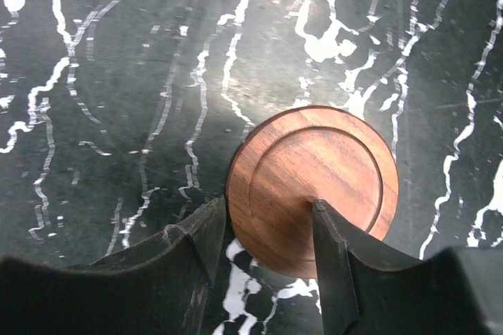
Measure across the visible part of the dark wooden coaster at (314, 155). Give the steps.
Physical span: about 8.8 cm
Opposite edges: (234, 231), (386, 144)
Span in the image = sqrt((386 - 234)^2 + (231 - 144)^2) = 175 px
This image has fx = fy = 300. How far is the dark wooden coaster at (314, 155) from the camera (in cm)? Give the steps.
Depth = focal length * physical span / span in the image = 300 * 8.8 / 175 = 15.1 cm
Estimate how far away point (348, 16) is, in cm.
15.0
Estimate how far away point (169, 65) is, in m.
0.140
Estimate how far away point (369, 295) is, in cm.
5.7
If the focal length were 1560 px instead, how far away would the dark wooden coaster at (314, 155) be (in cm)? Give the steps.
Depth = focal length * physical span / span in the image = 1560 * 8.8 / 175 = 78.4 cm
